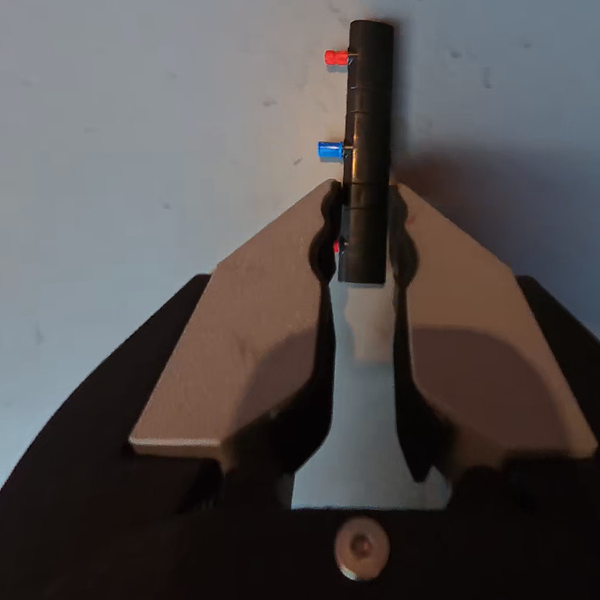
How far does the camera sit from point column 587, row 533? About 2.2 in
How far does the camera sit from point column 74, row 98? About 6.4 in
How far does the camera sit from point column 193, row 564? About 2.2 in
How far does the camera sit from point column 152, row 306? About 6.4 in
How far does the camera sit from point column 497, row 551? About 2.0 in
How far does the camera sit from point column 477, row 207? About 5.7 in
